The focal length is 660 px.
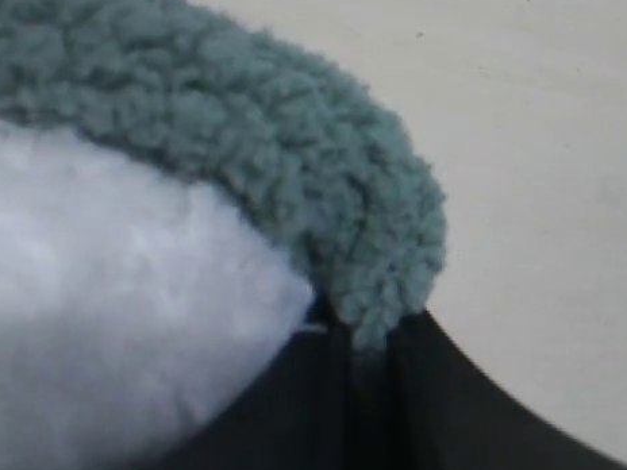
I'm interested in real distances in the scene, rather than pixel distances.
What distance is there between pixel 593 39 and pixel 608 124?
54 mm

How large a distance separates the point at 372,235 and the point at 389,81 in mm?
235

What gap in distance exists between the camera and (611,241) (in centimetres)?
34.0

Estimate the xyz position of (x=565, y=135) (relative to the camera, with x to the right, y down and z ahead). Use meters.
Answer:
(0.135, -0.053, 0.350)

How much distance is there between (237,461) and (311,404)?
0.01 m

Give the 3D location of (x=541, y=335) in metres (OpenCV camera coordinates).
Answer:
(0.107, 0.047, 0.314)

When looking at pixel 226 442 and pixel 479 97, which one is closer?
pixel 226 442

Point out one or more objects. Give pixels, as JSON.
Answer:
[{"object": "white plush", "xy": [70, 303]}, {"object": "scarf", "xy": [246, 141]}]

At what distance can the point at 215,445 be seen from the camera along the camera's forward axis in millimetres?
70

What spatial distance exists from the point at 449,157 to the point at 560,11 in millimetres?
127

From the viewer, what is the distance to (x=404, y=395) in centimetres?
8.2

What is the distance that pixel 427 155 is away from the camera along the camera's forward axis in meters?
0.32

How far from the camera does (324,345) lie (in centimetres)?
9.5

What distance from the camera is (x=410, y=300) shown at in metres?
0.10

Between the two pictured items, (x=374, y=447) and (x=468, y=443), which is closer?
(x=468, y=443)

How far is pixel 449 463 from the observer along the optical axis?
0.06 meters

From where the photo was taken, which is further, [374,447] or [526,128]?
[526,128]

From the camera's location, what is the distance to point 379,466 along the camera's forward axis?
11.1 cm
